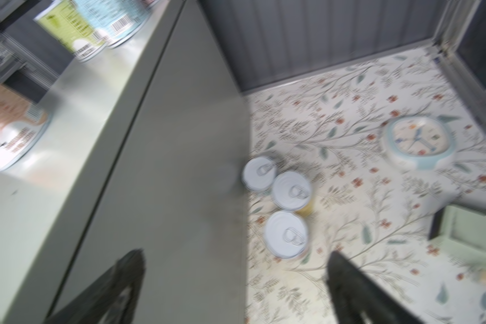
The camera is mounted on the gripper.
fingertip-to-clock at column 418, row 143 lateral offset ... right: 0.338m
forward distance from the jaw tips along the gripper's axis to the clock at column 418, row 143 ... 0.251m
